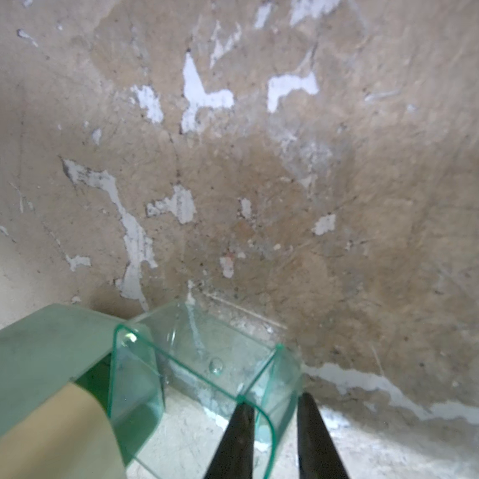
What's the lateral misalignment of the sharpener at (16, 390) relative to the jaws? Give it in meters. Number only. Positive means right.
-0.078
